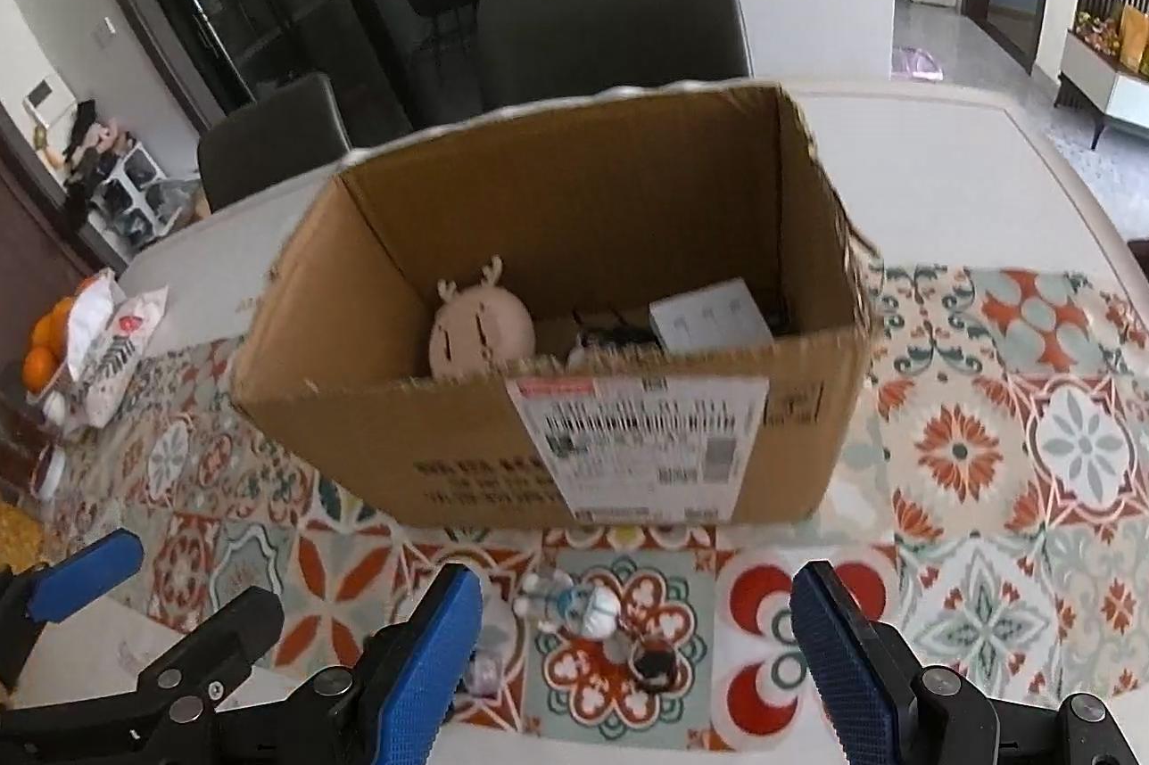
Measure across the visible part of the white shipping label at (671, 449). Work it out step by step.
Real size: about 7.5 cm
Endpoints: (537, 449), (750, 450)
Apparent size = sqrt((750 - 537)^2 + (450 - 449)^2) = 213 px
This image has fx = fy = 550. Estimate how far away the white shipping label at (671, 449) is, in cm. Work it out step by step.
Distance = focal length * real size / apparent size = 550 * 7.5 / 213 = 19.4 cm
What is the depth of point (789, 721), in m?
0.22
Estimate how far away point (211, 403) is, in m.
0.41
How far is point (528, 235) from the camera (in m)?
0.29
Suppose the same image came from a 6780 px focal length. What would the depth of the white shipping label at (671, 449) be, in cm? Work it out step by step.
Distance = focal length * real size / apparent size = 6780 * 7.5 / 213 = 238.7 cm
